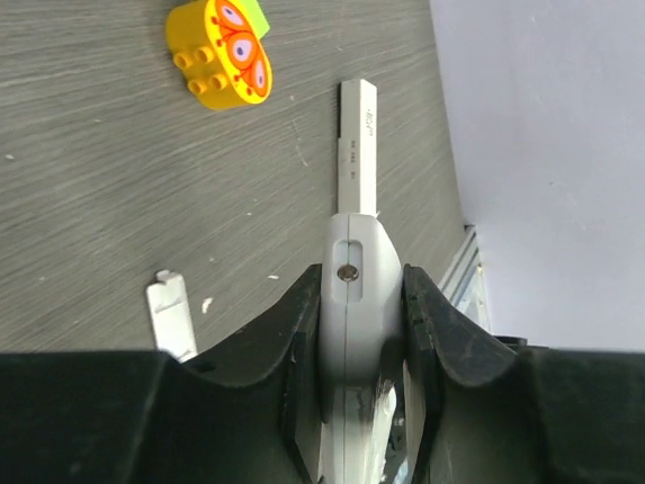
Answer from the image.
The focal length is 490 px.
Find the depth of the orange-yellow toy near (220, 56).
265 mm
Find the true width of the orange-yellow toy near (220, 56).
49 mm
